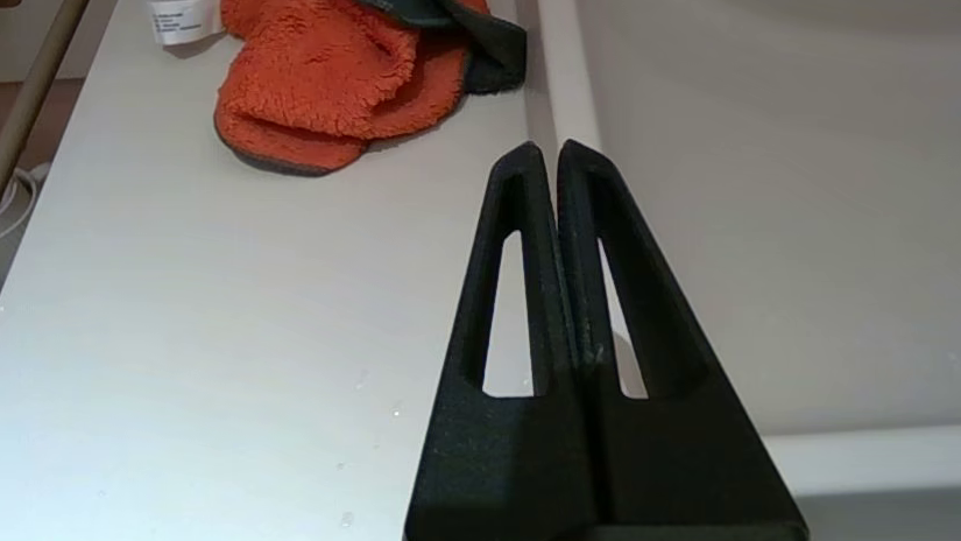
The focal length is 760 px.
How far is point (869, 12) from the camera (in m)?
0.455
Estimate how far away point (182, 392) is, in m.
0.276
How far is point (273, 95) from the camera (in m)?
0.317
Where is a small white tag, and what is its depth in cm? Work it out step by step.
Position in the image: (184, 18)
Endpoints: (152, 24), (218, 16)
Apparent size = sqrt((218 - 152)^2 + (24 - 16)^2) = 66 px
Actual size ≈ 3.1 cm
Distance = focal length * actual size / apparent size = 760 * 3.1 / 66 = 35.7 cm
